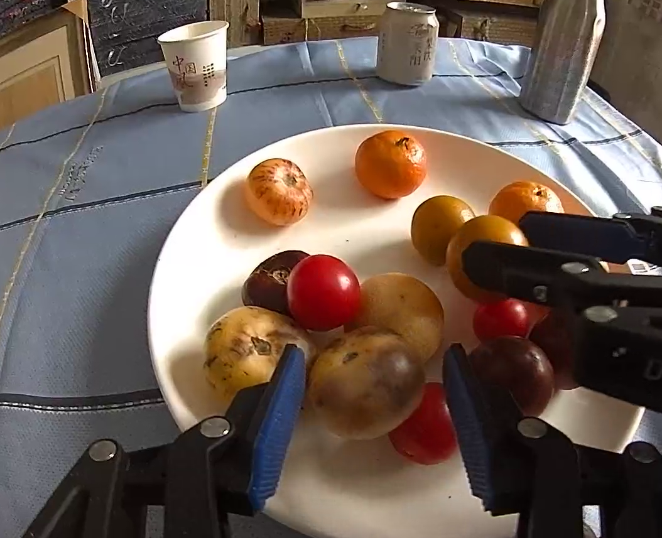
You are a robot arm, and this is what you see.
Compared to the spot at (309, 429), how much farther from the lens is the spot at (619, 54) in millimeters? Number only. 899
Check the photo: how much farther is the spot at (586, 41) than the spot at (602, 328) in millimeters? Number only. 215
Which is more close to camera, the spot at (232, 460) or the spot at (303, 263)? spot at (232, 460)
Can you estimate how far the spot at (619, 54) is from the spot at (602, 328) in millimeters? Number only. 1711
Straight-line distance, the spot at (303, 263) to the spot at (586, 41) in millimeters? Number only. 377
